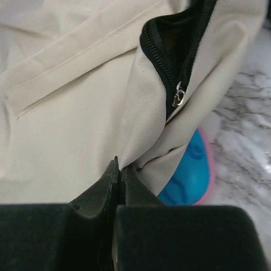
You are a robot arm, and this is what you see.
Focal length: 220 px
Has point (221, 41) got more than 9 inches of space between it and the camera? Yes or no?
No
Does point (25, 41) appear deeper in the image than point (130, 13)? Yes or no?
Yes
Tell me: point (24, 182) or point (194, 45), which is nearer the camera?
Point (194, 45)
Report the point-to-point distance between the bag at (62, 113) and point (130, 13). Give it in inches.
5.4 inches
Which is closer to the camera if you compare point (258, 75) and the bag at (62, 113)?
Point (258, 75)
